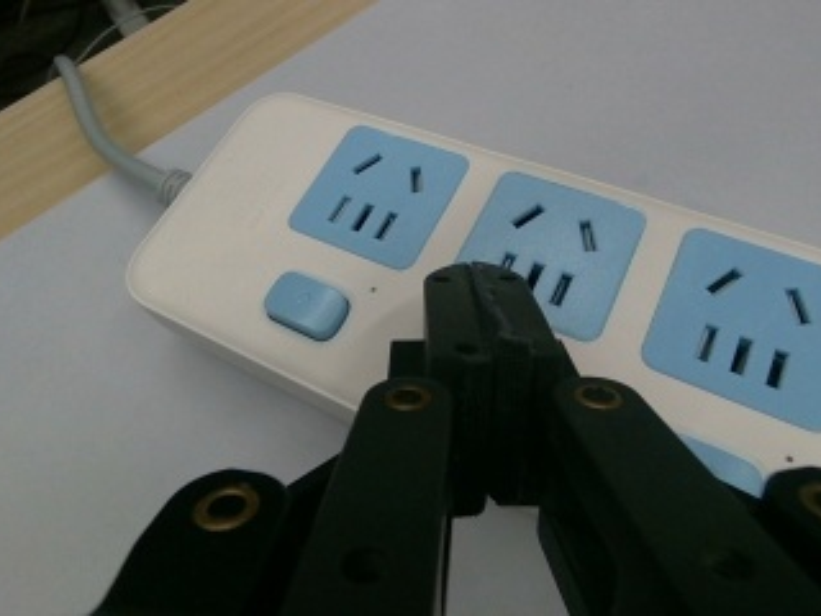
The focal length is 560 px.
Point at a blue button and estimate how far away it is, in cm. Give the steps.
Position in the image: (309, 309)
Edges: (296, 329), (318, 280)
Apparent size = sqrt((318 - 296)^2 + (329 - 280)^2) = 54 px
Actual size ≈ 1.2 cm
Depth = focal length * actual size / apparent size = 560 * 1.2 / 54 = 12.4 cm
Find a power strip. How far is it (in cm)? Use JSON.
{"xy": [583, 306], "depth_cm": 11.3}
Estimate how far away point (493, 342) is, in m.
0.081
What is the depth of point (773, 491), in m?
0.061
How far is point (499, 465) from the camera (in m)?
0.081
